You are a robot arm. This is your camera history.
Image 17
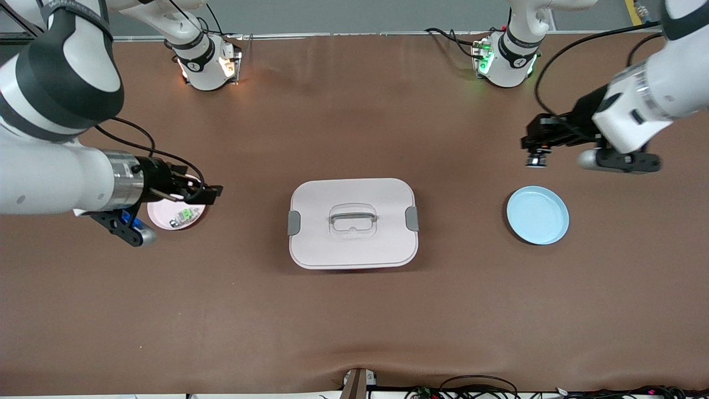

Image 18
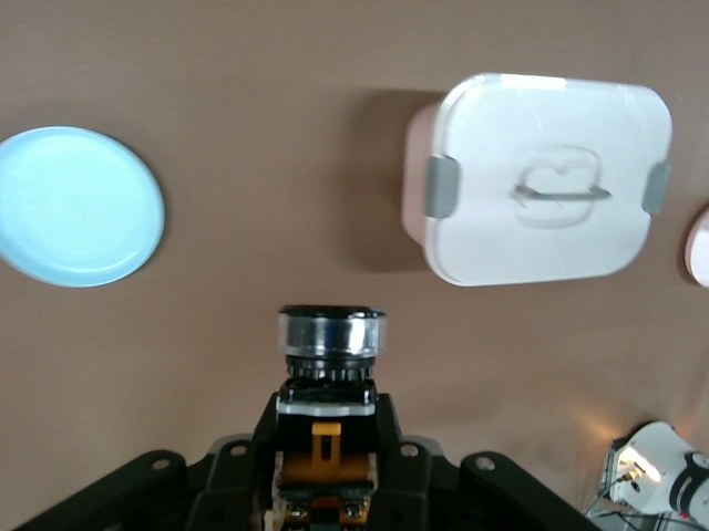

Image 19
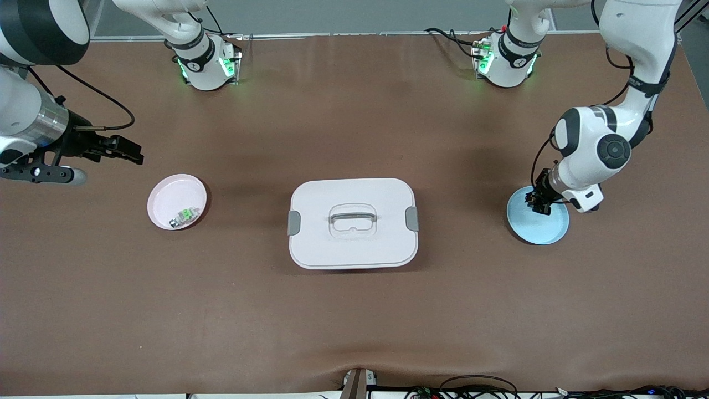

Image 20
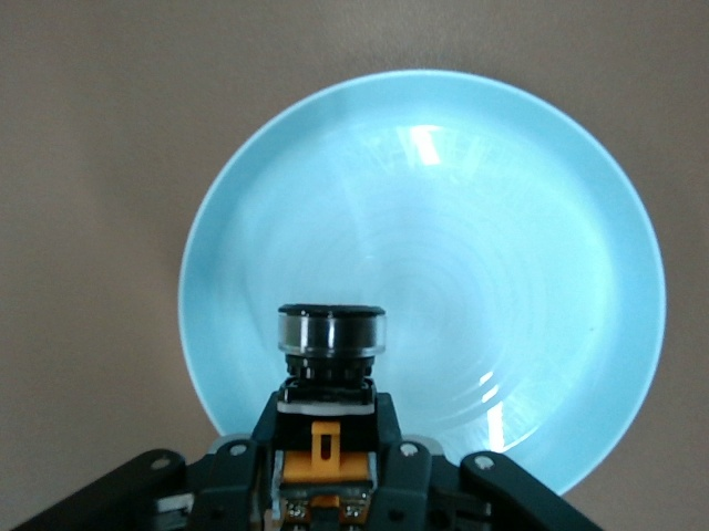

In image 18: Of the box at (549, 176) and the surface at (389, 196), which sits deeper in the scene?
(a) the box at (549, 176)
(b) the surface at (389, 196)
b

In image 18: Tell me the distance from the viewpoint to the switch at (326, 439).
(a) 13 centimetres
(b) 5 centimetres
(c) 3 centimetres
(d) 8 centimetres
a

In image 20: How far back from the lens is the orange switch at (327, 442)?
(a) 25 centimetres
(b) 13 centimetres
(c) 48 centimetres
b

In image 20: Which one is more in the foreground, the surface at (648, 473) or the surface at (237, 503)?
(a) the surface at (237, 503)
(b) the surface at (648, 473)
a

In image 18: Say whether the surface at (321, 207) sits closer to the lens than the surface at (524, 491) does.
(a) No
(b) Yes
a

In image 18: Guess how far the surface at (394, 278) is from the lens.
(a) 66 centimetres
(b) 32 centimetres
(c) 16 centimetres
a

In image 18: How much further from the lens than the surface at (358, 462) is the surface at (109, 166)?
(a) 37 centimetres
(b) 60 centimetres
a

